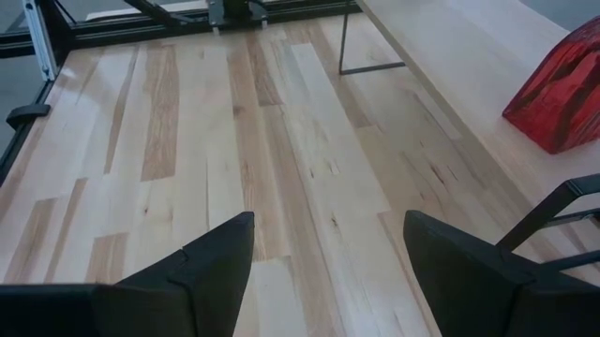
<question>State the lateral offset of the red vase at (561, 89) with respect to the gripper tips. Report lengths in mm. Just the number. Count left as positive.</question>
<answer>-171</answer>
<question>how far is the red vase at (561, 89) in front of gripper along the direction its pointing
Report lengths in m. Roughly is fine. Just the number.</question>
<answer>0.12</answer>
